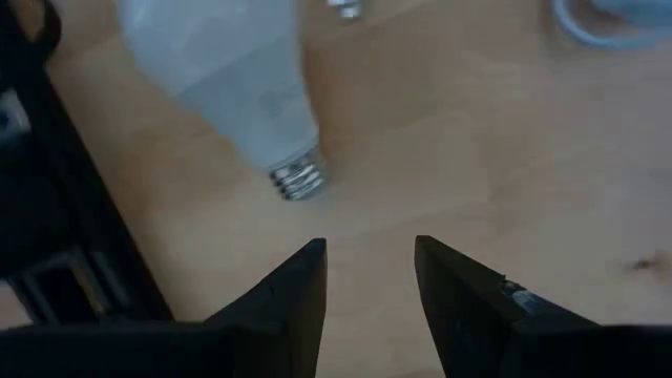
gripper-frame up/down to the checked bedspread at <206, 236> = Not in frame
